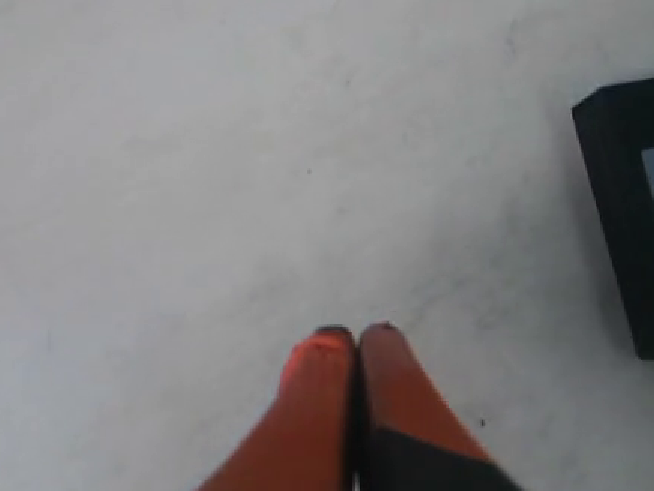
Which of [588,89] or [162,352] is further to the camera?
[588,89]

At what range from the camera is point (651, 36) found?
0.816ft

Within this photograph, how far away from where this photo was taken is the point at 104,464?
214mm

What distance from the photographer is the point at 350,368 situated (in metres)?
0.101

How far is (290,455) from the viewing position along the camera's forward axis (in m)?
0.081

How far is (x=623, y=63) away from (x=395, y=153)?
0.285 feet

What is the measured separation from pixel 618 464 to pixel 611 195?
0.081 meters

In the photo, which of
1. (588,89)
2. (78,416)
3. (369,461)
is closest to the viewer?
(369,461)

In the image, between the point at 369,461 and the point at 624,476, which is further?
the point at 624,476

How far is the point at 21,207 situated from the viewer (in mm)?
220

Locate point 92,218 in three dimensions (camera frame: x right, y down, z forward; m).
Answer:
(-0.069, -0.008, 0.222)

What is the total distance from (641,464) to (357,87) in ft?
0.475

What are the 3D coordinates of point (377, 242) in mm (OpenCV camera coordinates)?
(16, -1, 230)

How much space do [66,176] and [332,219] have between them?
8.0cm

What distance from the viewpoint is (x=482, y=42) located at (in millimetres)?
242

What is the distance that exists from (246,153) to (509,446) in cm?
11.9

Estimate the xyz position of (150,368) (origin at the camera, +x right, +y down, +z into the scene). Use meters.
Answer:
(-0.050, 0.035, 0.218)

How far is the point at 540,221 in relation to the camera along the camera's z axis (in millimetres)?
236

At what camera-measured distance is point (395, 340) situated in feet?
0.366

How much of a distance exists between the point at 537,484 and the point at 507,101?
119 mm

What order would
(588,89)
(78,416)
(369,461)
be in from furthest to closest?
(588,89), (78,416), (369,461)

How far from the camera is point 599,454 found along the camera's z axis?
0.747 ft

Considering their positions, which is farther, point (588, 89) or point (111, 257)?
point (588, 89)
